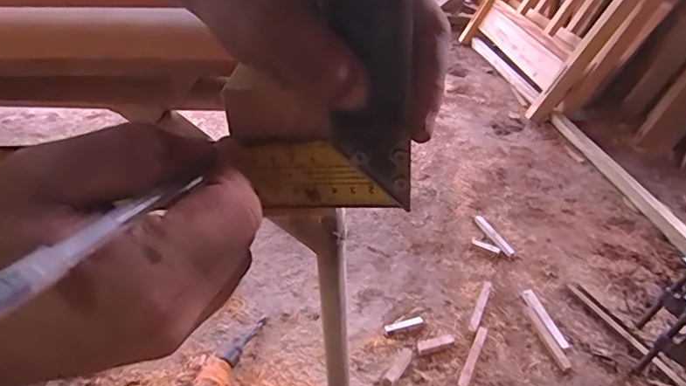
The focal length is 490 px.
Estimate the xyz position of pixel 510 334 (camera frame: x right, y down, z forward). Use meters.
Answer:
(0.428, 0.360, 1.230)

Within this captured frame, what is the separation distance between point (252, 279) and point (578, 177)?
1.225 metres

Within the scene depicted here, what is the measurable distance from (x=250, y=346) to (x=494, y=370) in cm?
59.0

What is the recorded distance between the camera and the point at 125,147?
180 millimetres

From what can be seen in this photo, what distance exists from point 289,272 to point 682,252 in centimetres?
116.8

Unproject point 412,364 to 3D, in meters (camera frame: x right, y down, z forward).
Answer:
(0.167, 0.409, 1.162)

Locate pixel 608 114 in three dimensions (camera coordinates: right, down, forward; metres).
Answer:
(1.185, -0.349, 2.119)

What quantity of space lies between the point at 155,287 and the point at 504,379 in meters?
1.127

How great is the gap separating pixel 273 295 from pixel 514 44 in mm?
1796

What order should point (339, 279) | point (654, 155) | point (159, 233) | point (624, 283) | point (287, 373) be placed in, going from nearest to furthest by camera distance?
1. point (159, 233)
2. point (339, 279)
3. point (287, 373)
4. point (624, 283)
5. point (654, 155)

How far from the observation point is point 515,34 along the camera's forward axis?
2399 millimetres

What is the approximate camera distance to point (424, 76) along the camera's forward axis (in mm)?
225

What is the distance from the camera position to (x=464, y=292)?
134.5cm

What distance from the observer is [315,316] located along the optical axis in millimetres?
1294

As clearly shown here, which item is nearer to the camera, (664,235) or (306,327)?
(306,327)

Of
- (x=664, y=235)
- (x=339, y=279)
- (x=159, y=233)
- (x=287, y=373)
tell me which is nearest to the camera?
(x=159, y=233)

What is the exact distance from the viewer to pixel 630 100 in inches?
81.84

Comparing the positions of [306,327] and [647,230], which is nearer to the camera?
[306,327]

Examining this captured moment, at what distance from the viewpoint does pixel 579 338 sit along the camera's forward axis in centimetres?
121.4

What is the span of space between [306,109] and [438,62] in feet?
0.214

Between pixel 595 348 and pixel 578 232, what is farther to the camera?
pixel 578 232

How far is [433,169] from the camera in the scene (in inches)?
71.58

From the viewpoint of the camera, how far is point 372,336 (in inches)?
48.32
